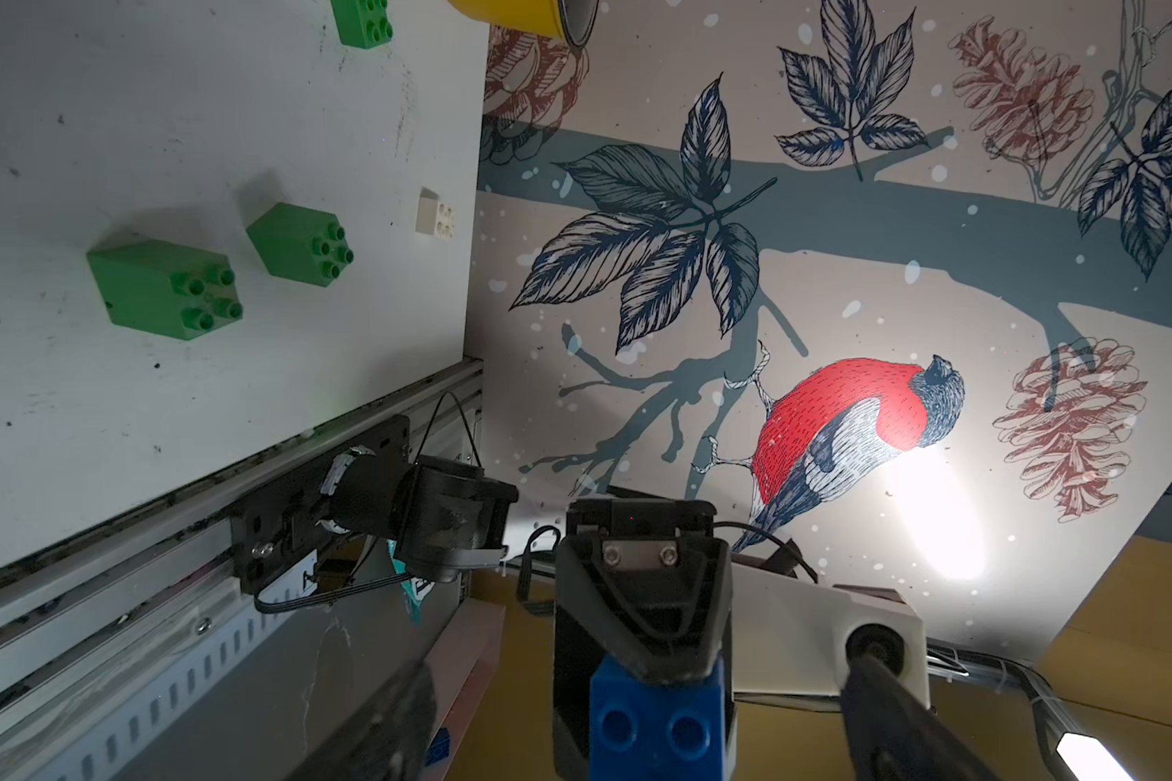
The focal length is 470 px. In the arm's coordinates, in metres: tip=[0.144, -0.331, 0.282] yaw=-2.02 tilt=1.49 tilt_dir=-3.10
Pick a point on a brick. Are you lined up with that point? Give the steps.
Brick: at (657, 744)
Where the gripper would land, going straight down: left of the image
Error right in the image ~ -0.019 m, after correcting for the viewing angle (in raw pixels, the point is right of the landing spot)
Error up in the image ~ -0.013 m
Image right, in the arm's axes = (cos(yaw), sin(yaw)) = (cos(-2.02), sin(-2.02)) = (-0.434, -0.901)
Image up, in the arm's axes = (-sin(yaw), cos(yaw)) = (0.901, -0.434)
Move = error right * image right + error up * image up = -0.019 * (-0.434, -0.901) + (-0.013) * (0.901, -0.434) = (-0.003, 0.023) m
Target = tip + move = (0.144, -0.331) + (-0.003, 0.023) = (0.141, -0.308) m
Length of the move = sqrt((-0.003)**2 + 0.023**2) = 0.023 m
Lined up (within 0.02 m)? 0.023 >= 0.02, so no
